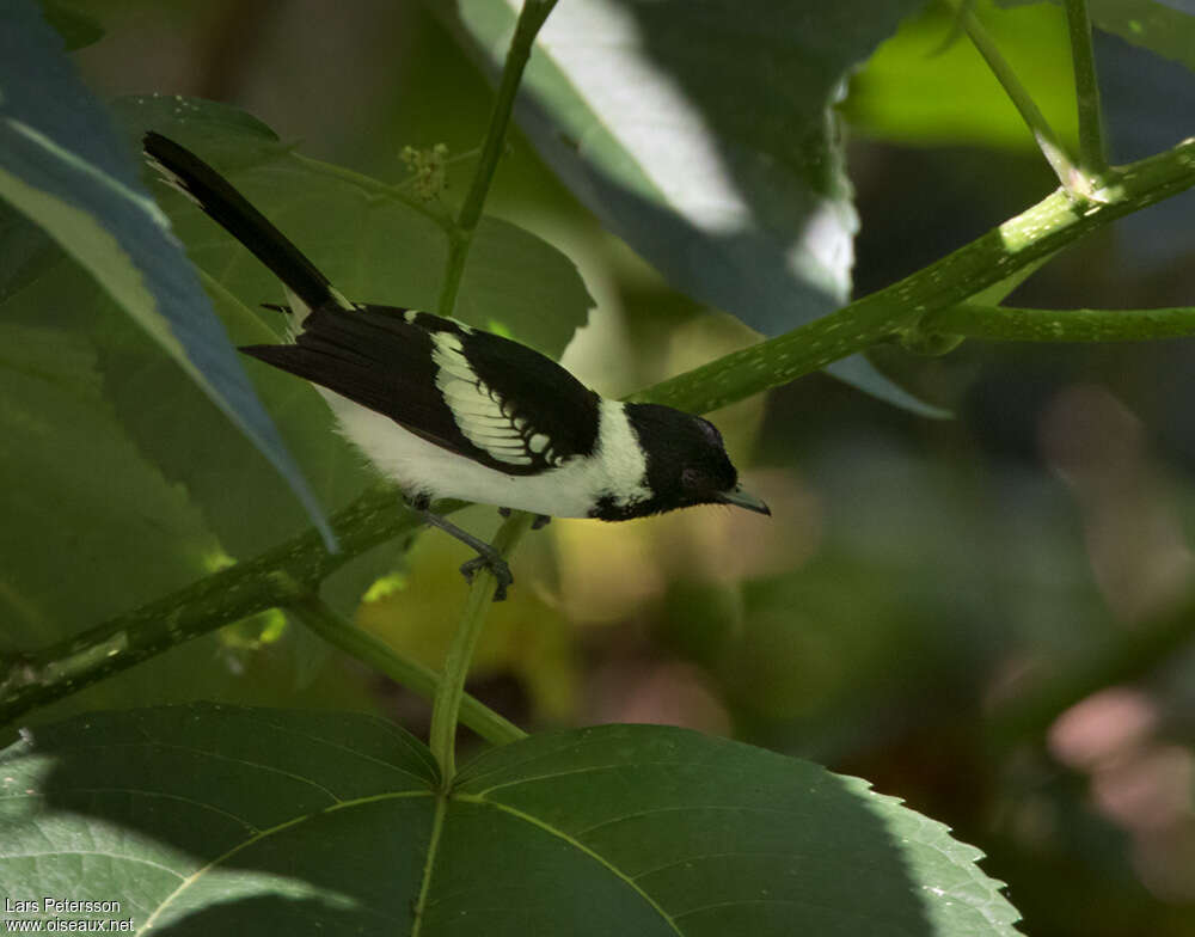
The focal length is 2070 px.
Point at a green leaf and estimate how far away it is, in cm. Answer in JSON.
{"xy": [359, 232], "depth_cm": 45.1}
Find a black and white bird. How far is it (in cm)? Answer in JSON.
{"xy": [464, 400], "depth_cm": 41.7}
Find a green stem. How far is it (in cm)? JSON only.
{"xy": [466, 649], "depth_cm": 38.5}
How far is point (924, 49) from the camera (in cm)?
58.1
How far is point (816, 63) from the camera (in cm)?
45.4
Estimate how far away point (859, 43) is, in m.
0.448
